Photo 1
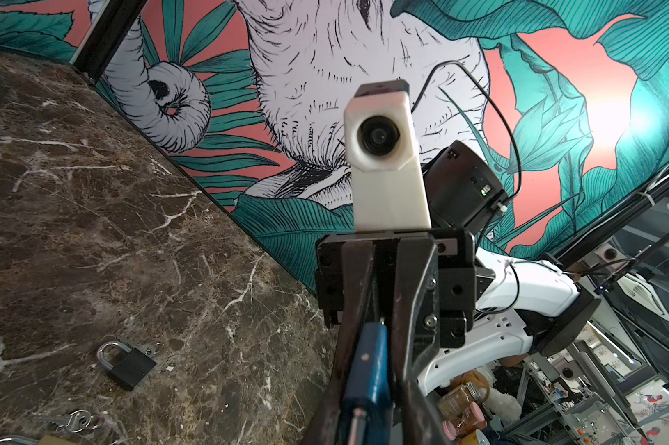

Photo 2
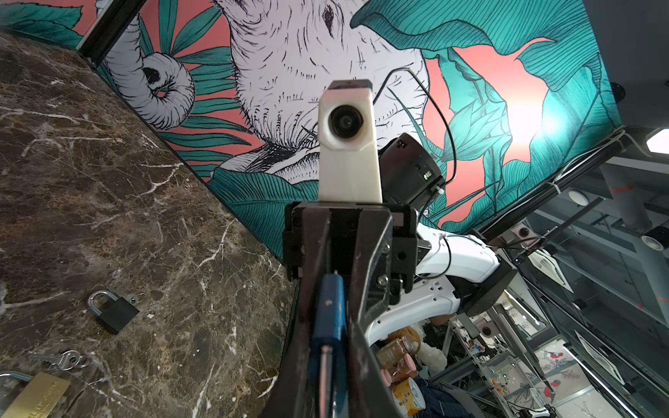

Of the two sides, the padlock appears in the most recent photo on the left.
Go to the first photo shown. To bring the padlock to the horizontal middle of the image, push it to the right.
